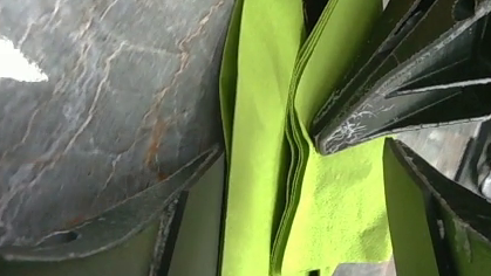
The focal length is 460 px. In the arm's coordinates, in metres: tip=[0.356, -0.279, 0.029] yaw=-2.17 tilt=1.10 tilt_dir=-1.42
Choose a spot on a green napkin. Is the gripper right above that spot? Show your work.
Green napkin: pixel (307, 213)
Where the gripper would land: (259, 139)
Gap right in the image ≈ 0.028 m
Gap up in the image ≈ -0.041 m
Image right, in the arm's axes = (cos(yaw), sin(yaw)) = (cos(-2.17), sin(-2.17)) = (-0.564, -0.826)
Image up, in the arm's axes = (-sin(yaw), cos(yaw)) = (0.826, -0.564)
Move = gap right × image right + gap up × image up = 0.028 × (-0.564, -0.826) + (-0.041) × (0.826, -0.564) = (-0.050, 0.000) m
Goal = tip + move = (0.356, -0.279) + (-0.050, 0.000) = (0.306, -0.279) m
Length of the move = √((-0.050)² + 0.000²) = 0.050 m
Lined up (within 0.02 m)? 0.050 ≥ 0.02, so no
